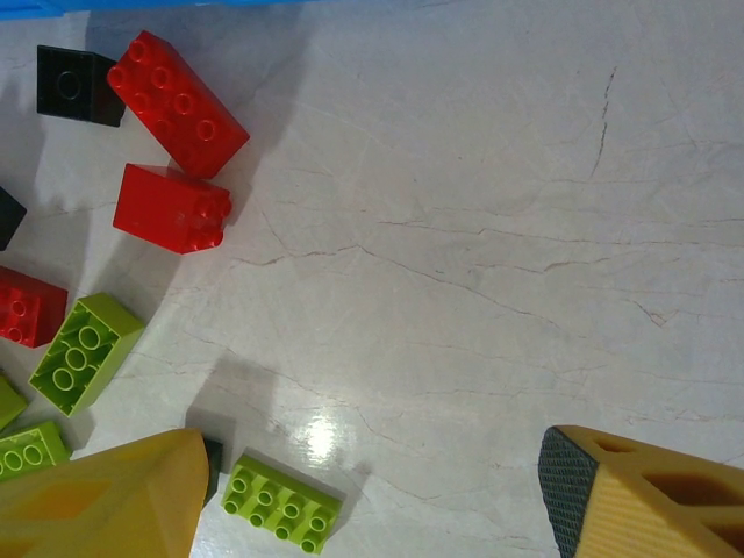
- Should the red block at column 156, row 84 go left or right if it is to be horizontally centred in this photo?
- Right.
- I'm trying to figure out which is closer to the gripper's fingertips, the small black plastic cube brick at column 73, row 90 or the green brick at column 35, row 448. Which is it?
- The small black plastic cube brick.
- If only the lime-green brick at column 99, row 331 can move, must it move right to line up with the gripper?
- Yep.
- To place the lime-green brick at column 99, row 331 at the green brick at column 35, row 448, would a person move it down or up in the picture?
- Down.
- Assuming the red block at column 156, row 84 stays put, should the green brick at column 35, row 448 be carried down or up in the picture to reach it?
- Up.
